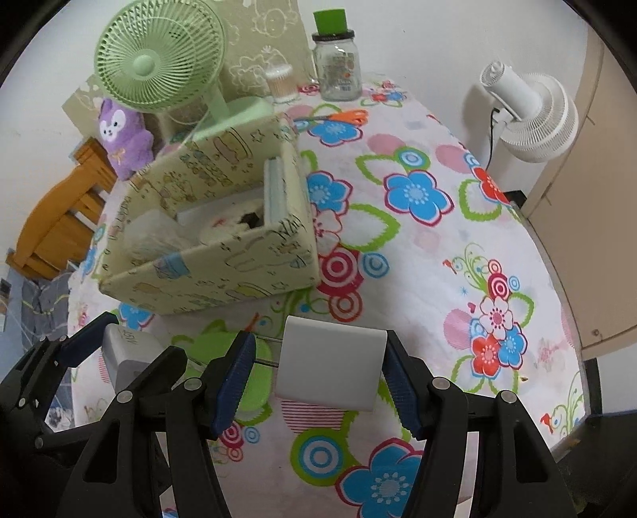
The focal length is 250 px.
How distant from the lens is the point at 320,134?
0.328 meters

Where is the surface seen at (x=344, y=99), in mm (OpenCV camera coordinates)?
(50, -317, 364)

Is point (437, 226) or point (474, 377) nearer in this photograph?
point (474, 377)

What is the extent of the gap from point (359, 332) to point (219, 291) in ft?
0.459

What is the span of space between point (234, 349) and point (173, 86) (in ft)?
1.172

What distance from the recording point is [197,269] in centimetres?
15.8

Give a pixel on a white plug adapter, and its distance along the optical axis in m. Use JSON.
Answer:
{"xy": [330, 366], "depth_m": 0.097}

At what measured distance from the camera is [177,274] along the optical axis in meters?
0.157

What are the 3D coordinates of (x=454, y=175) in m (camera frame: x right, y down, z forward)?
(0.175, -0.124, 0.257)

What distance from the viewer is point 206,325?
0.752 ft

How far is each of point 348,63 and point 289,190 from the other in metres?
0.339

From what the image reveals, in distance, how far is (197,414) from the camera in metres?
0.063

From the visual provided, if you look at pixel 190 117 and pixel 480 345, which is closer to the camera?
pixel 480 345

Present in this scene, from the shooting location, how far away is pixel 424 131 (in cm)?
30.2

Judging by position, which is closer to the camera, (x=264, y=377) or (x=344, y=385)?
(x=344, y=385)

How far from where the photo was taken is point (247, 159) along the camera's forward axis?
243mm

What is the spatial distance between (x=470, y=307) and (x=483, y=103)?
2.442ft

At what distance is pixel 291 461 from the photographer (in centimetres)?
16.3
